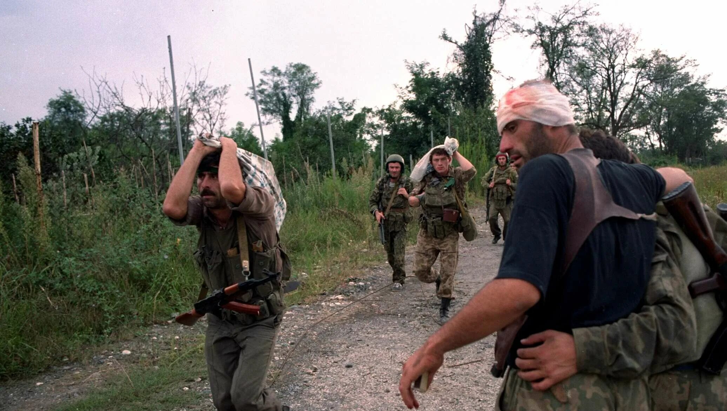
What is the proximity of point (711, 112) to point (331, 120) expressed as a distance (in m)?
31.3

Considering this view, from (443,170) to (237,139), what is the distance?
25694mm

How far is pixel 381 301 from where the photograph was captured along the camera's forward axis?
23.3 ft

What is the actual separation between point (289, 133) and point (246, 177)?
35.5m

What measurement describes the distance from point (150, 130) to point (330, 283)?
17.4 feet

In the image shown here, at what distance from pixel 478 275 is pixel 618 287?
6.89m

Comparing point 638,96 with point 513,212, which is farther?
point 638,96

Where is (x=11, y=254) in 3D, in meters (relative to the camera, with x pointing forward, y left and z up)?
(5.76, 3.59, -0.49)

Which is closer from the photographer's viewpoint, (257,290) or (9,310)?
(257,290)

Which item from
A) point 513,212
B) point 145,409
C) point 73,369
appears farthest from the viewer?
point 73,369

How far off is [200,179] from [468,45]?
28.6 meters

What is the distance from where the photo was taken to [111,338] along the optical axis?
215 inches

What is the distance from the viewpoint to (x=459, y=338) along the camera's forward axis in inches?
59.7

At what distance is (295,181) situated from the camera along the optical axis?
1270 centimetres

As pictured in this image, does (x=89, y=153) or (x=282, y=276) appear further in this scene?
(x=89, y=153)

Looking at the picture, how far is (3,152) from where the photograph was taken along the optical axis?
771 centimetres

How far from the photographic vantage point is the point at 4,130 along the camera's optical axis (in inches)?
307

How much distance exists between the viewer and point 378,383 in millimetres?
4477

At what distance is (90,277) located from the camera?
582 cm

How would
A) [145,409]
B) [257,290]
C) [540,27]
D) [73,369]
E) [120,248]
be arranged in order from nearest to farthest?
[257,290]
[145,409]
[73,369]
[120,248]
[540,27]

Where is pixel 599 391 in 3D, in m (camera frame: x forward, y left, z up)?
(1.56, -0.65, -0.51)

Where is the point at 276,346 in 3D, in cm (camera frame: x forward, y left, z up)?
(535, 82, -133)

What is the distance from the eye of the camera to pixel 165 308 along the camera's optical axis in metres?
6.11
